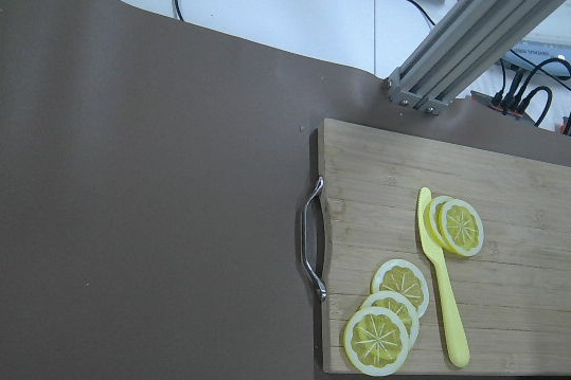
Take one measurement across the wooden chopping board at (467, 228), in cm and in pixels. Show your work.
True size ≈ 23.7 cm
Edge pixels: (467, 147), (467, 373)
Size in the image = 373 − 147 = 226 px
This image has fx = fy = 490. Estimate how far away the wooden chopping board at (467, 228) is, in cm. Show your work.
Distance from the camera = focal length × true size ÷ size in the image = 490 × 23.7 ÷ 226 = 51.4 cm
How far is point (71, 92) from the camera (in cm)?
41.5
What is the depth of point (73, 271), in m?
0.371
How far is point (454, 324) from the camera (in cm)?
44.9
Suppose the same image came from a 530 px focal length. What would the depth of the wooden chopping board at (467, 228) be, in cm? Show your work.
Distance from the camera = focal length × true size ÷ size in the image = 530 × 23.7 ÷ 226 = 55.6 cm
